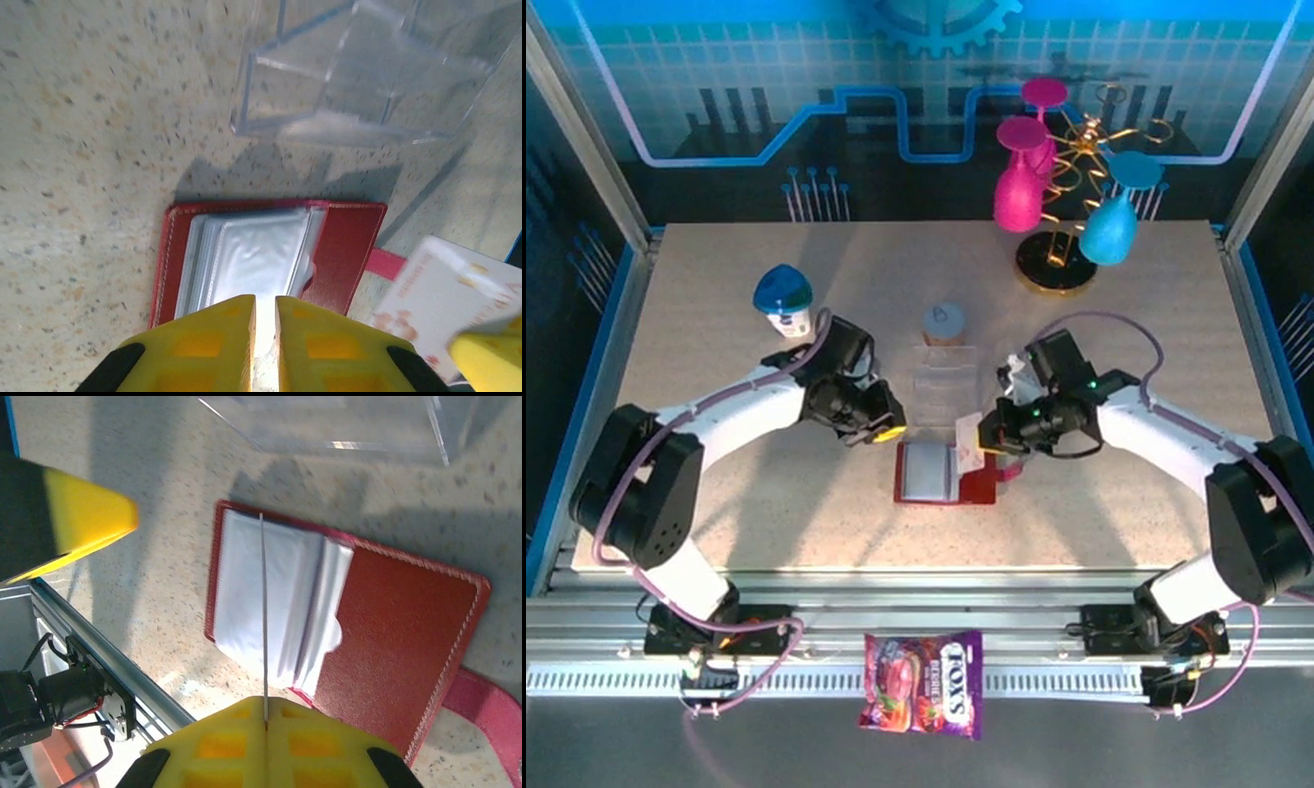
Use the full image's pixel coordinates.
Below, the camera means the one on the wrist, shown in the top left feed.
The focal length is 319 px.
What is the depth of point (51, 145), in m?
0.103
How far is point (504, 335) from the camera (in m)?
0.146
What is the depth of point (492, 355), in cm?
14.0
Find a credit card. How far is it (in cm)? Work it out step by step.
Position in the image: (436, 294)
Edge pixels: (404, 264), (492, 332)
Size in pixels = sqrt((492 - 404)**2 + (332 - 264)**2) = 111 px
Actual size ~ 5.0 cm
Distance = focal length * actual size / size in pixels = 319 * 5.0 / 111 = 14.4 cm
